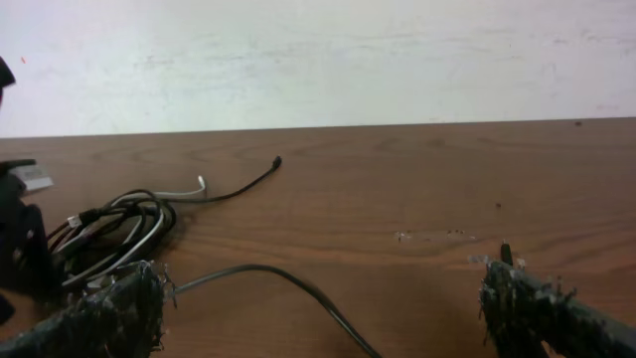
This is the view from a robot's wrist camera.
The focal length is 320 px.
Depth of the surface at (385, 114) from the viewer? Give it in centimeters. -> 56.5 centimeters
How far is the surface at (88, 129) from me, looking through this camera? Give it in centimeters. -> 68.0 centimeters
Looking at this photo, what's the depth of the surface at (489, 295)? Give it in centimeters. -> 9.3 centimeters
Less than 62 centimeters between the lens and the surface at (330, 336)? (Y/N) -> Y
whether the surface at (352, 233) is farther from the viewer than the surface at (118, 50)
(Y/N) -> N
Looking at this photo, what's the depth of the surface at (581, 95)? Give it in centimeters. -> 50.9 centimeters
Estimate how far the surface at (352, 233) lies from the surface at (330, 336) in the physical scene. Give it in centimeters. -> 12.3 centimeters
